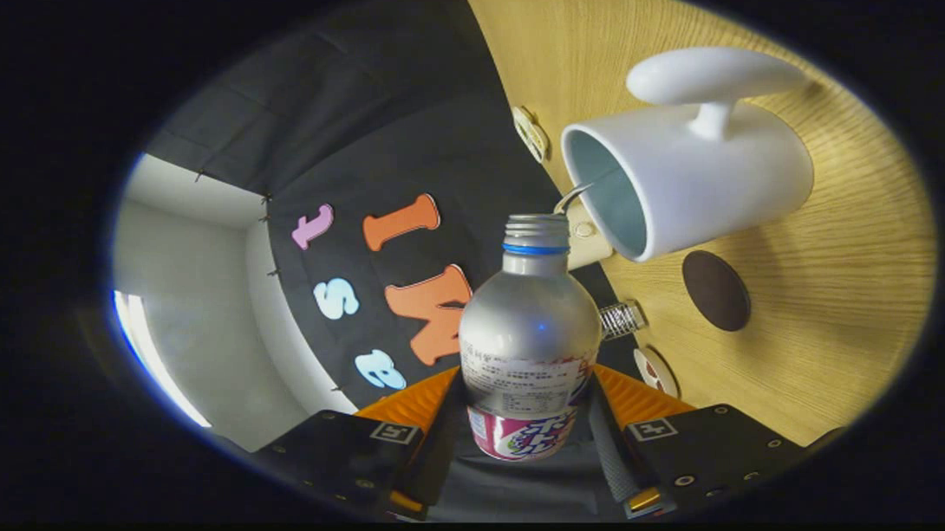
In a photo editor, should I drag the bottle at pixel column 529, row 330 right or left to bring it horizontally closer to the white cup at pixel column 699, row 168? right
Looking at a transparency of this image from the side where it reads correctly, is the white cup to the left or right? right
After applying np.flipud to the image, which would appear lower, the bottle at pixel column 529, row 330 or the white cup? the white cup
